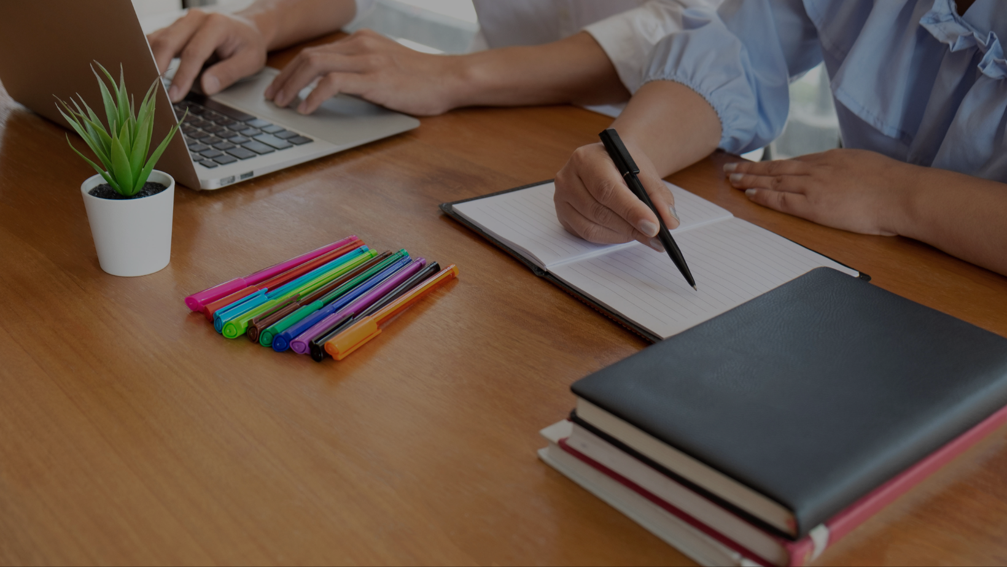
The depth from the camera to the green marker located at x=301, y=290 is 70 centimetres.
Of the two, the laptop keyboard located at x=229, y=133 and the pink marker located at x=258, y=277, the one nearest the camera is the pink marker.
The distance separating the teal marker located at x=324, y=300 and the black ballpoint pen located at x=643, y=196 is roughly 23 centimetres.
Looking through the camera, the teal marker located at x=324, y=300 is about 69 centimetres away.
